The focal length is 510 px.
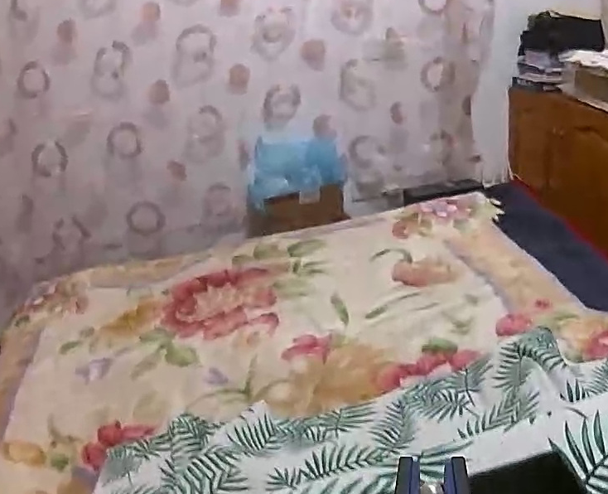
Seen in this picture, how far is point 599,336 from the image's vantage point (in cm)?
78.4

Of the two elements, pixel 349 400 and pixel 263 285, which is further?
pixel 263 285

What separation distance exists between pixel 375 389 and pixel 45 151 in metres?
1.690

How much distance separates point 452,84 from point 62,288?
165.6cm

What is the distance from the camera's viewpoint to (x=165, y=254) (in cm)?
209.0

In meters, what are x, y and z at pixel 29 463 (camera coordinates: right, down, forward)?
(-0.467, 0.309, 0.688)

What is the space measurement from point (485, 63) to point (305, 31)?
2.585 feet

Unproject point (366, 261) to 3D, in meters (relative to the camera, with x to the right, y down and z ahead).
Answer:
(0.148, 0.034, 1.202)

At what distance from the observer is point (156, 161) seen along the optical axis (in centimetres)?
195.8

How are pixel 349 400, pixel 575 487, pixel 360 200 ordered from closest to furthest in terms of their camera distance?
pixel 575 487 → pixel 349 400 → pixel 360 200

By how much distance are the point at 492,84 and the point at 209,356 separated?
1787 millimetres

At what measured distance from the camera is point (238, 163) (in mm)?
2044

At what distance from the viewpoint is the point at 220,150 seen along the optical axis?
2.010 meters

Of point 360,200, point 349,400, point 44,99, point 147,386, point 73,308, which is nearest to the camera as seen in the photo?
point 349,400

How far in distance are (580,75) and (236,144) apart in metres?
1.336

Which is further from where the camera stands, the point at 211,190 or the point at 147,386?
the point at 211,190

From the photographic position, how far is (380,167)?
212.7cm

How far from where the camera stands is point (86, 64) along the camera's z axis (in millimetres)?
1755

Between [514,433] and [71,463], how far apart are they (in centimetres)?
70.7

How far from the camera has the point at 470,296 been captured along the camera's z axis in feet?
3.254

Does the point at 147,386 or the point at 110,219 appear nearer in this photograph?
the point at 147,386

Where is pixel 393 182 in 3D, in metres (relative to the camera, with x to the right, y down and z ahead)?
(0.374, -0.278, 2.153)

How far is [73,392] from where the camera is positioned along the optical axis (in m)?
0.891
